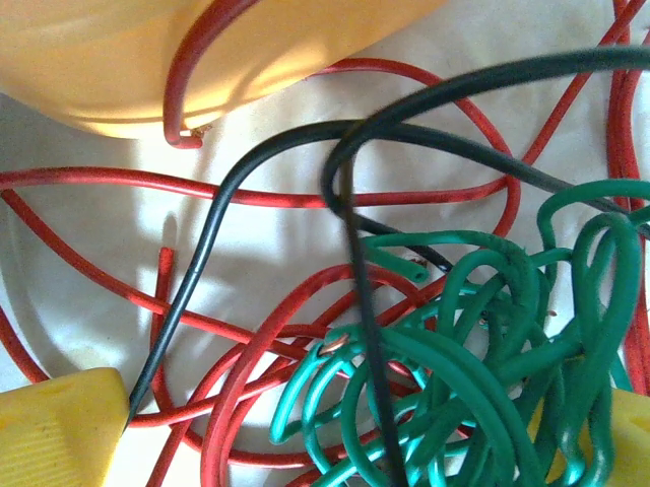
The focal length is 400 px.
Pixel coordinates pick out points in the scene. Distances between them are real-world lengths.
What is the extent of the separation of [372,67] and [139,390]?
0.337ft

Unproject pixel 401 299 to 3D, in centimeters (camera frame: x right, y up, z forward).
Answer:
(2.1, -1.4, 10.2)

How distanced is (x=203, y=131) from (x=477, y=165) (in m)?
0.075

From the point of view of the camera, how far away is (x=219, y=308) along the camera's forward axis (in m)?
0.103

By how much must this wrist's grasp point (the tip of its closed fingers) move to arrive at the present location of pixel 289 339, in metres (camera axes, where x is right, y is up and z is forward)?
(-0.008, 0.011, 0.005)

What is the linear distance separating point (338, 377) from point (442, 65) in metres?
0.091

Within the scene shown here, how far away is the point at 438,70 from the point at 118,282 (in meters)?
0.104

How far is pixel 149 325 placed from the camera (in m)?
0.101

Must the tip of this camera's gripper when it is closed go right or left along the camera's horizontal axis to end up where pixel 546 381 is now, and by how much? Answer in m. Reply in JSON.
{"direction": "right", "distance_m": 0.040}

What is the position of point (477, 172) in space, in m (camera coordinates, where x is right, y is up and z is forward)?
(0.044, 0.021, 0.111)

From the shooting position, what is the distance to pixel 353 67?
109 mm

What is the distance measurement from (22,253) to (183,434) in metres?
0.062

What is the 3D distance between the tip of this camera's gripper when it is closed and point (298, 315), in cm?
2.0

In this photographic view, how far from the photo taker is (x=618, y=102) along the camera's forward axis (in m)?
0.114

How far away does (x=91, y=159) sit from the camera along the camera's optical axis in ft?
0.343

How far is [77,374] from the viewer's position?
0.281ft

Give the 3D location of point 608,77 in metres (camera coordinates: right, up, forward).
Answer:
(0.085, 0.050, 0.116)

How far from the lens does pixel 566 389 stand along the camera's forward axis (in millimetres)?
68

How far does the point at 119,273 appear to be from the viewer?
102mm

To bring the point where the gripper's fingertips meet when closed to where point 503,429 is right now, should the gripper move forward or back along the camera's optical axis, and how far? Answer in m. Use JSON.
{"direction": "back", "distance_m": 0.030}

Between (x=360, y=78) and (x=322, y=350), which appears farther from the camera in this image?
(x=360, y=78)

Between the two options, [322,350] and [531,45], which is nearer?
[322,350]

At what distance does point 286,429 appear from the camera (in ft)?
0.314

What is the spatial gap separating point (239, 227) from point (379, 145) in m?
0.044
